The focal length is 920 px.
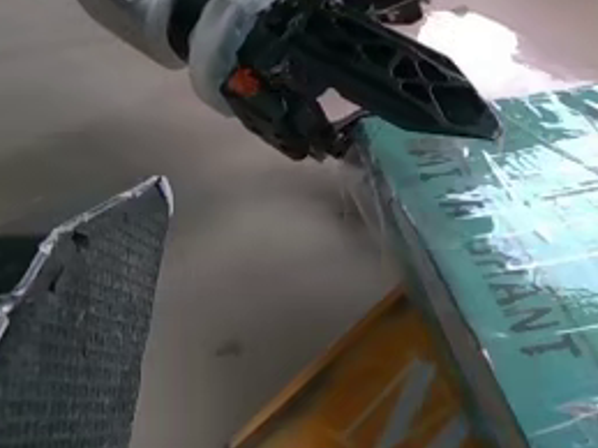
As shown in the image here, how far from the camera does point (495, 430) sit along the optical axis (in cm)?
23.5

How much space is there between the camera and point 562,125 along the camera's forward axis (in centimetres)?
31.5

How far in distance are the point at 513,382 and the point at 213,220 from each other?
17.8cm

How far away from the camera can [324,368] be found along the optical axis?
27.4 centimetres

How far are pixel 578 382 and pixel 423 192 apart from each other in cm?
8.5

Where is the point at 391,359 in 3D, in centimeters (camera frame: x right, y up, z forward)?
(2.8, -3.9, 27.4)

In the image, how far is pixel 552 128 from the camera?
12.39 inches

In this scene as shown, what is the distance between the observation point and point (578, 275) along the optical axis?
25.8 centimetres

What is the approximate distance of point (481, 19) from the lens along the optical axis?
1.632ft

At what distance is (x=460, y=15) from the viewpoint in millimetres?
503

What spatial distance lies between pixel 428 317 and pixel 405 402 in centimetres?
2.8

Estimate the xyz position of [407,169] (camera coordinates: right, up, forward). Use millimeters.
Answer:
(36, 18, 302)

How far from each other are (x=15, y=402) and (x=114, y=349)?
0.019m

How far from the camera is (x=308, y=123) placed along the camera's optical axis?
0.328m

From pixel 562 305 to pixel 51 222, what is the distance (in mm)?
192

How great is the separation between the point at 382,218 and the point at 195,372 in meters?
0.082

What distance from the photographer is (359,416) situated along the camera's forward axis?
261 millimetres

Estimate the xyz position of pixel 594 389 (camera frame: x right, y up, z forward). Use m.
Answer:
(0.074, -0.041, 0.227)
